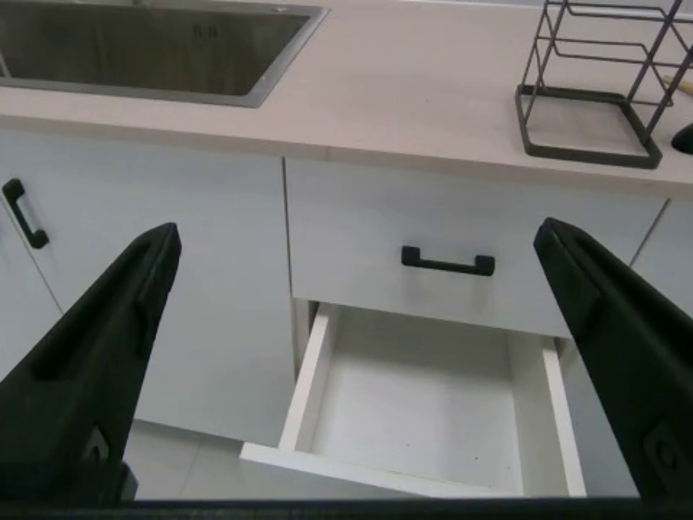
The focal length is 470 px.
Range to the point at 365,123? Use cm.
49.9cm.

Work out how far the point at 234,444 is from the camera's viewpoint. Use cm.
99.2cm.

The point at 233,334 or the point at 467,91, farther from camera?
The point at 233,334.

